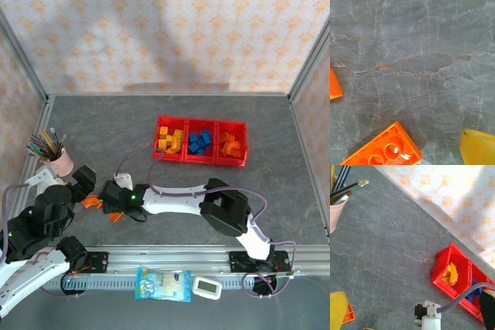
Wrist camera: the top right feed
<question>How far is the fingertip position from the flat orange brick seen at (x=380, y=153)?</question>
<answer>approximately 1.4 inches</answer>
